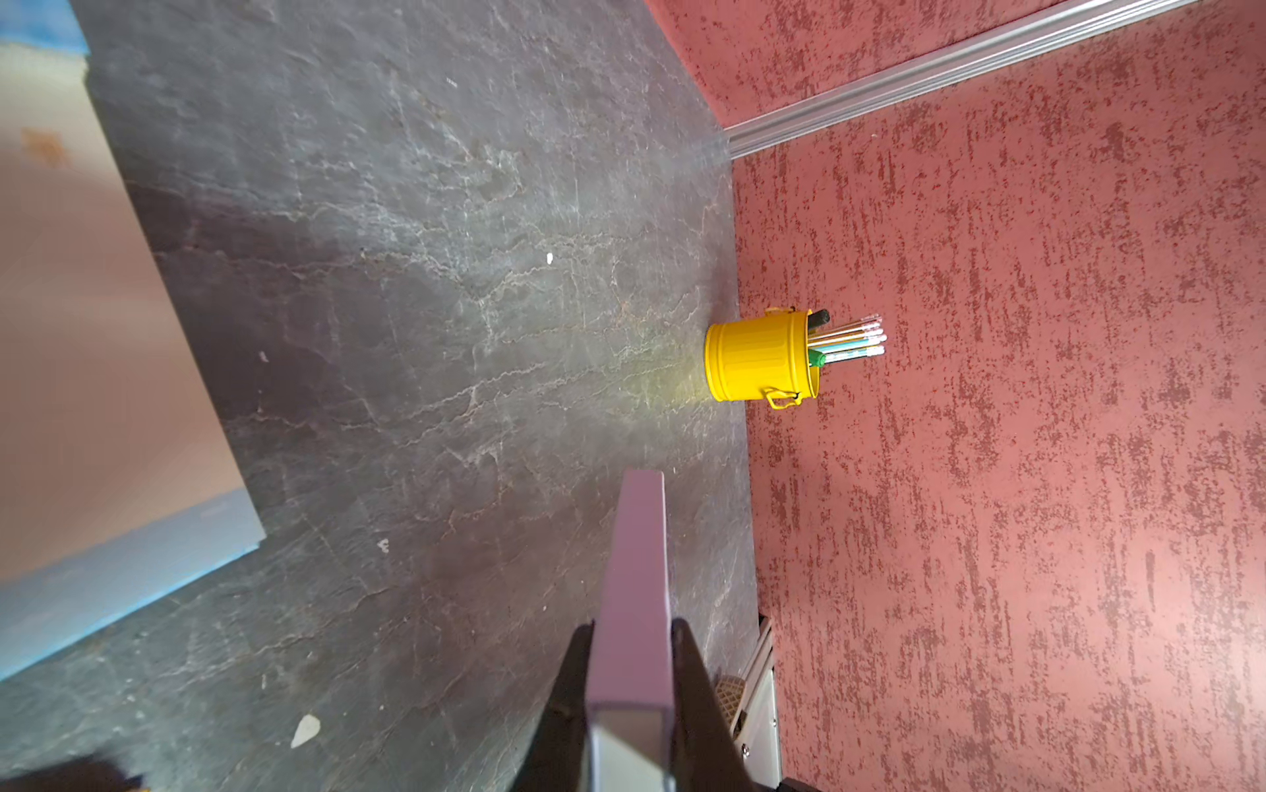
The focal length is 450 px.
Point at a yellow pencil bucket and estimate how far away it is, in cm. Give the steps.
Pixel: (758, 350)
Endpoints: (706, 371), (807, 353)
Size in pixels = √((807 − 706)² + (371 − 353)²) = 103 px
True size ≈ 11.4 cm
Distance from the camera = focal length × true size / size in pixels = 450 × 11.4 / 103 = 49.8 cm
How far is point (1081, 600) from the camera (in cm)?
54.0
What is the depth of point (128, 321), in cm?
11.8
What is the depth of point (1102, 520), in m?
0.531
